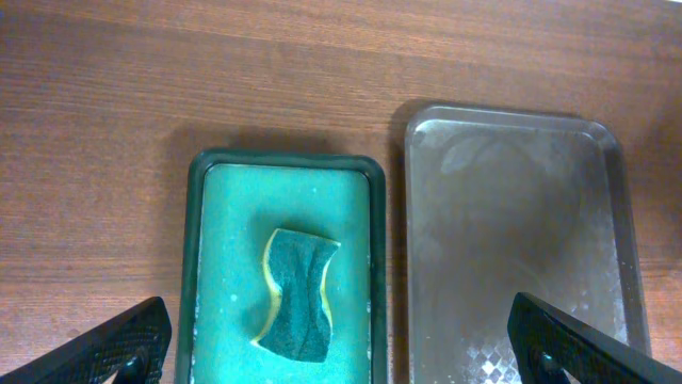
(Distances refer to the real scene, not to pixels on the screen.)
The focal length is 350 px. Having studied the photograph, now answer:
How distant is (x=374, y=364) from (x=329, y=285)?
0.09 meters

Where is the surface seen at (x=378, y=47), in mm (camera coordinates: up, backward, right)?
(181, -430, 45)

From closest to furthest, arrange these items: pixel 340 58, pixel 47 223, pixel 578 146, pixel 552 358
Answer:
pixel 552 358 < pixel 47 223 < pixel 340 58 < pixel 578 146

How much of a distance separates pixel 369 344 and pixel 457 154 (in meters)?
0.24

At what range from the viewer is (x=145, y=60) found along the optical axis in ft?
1.21

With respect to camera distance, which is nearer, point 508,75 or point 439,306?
point 439,306

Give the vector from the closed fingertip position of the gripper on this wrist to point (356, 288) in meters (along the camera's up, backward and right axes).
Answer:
(-0.066, -0.267, 0.016)

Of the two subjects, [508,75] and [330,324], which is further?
[508,75]

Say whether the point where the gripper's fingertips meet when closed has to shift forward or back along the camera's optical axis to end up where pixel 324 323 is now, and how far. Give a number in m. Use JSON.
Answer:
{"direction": "forward", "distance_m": 0.233}

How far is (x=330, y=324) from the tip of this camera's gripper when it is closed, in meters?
0.25

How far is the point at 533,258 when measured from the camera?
0.41m

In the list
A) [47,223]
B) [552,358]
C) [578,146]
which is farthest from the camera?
[578,146]

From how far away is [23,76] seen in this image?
343 mm

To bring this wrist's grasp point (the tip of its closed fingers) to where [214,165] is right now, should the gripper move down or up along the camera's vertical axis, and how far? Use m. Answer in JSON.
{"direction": "up", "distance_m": 0.062}

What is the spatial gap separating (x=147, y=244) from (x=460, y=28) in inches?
18.07

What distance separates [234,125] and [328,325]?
0.755 ft

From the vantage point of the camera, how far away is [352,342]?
35.1 cm

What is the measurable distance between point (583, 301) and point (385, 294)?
10.45 inches

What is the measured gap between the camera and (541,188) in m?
0.43

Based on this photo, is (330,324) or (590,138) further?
(590,138)

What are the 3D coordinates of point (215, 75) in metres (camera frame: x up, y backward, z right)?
(0.131, -0.382, -0.140)

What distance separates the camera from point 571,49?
49.2 centimetres

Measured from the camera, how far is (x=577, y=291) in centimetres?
41.7

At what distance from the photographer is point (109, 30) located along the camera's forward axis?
368mm

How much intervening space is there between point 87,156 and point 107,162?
19 millimetres

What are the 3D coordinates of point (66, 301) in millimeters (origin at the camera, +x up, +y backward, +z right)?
(-99, -313, -253)

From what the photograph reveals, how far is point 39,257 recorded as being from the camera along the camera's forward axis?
0.32m
